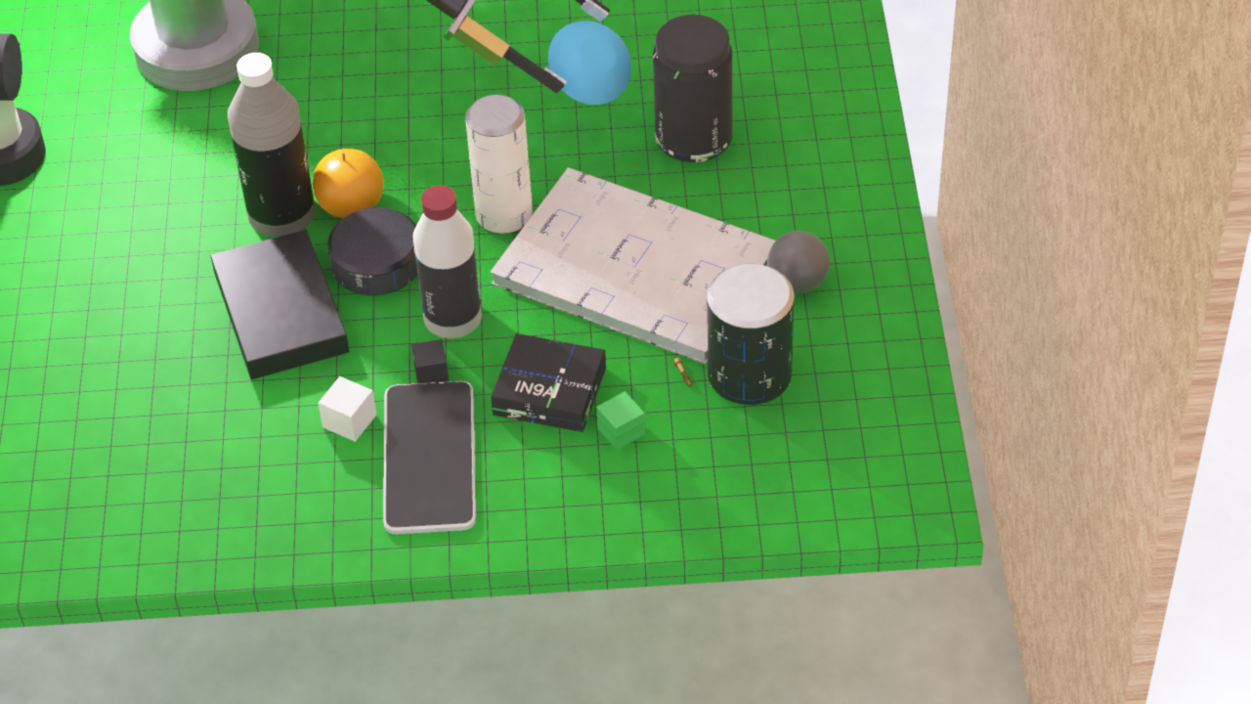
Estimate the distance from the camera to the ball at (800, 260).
I'd say 2.30 meters.
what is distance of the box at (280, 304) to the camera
Approximately 2.32 meters.
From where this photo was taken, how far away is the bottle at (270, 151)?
Approximately 2.32 meters.
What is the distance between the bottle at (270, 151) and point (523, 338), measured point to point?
~0.29 meters
